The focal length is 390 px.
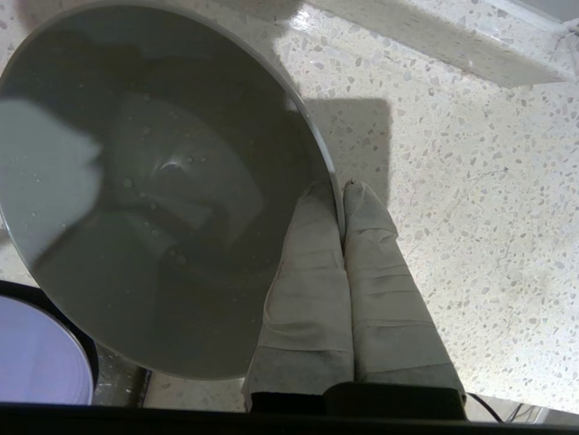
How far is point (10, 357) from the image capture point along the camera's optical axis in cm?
41.3

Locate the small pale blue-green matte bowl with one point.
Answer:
(152, 186)

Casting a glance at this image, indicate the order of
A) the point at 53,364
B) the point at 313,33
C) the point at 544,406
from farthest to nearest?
the point at 53,364 > the point at 544,406 > the point at 313,33

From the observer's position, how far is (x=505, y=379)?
0.239m

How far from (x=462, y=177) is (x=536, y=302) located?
0.095 m

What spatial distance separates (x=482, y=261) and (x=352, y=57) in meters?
0.133

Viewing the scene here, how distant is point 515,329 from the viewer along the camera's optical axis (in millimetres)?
232

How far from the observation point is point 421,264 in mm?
214

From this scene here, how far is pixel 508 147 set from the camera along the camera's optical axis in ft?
0.662

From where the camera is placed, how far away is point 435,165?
20.0 centimetres

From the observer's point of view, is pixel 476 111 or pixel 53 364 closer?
pixel 476 111

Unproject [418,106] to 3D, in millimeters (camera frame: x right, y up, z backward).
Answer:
(64, 55, -191)

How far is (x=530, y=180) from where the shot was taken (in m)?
0.208

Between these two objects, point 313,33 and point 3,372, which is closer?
point 313,33

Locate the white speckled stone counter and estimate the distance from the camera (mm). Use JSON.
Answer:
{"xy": [514, 229], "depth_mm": 215}

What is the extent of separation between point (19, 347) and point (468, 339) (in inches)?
16.97

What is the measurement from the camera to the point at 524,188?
0.685 feet

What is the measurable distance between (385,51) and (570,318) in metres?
0.197

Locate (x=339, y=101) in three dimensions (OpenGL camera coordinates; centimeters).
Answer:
(2.4, 5.6, -18.6)
